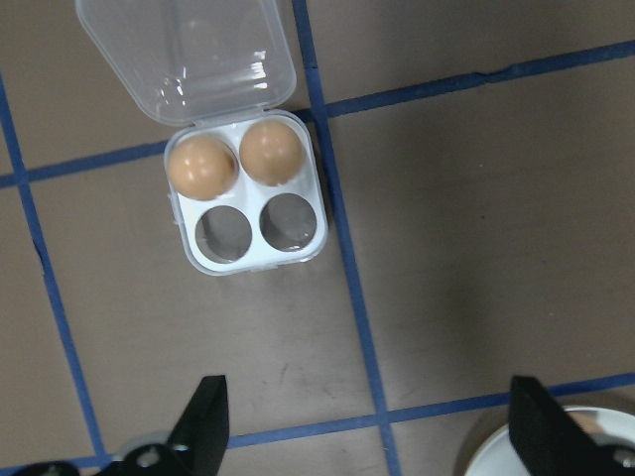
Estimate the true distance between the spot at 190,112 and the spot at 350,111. 11.5 cm.
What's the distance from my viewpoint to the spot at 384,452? 36.3 cm.
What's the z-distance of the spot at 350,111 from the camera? 33.0 cm.
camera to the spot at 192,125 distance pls 32.7 cm.
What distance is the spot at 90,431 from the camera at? 37.8 cm.
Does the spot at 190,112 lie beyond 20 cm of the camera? Yep.
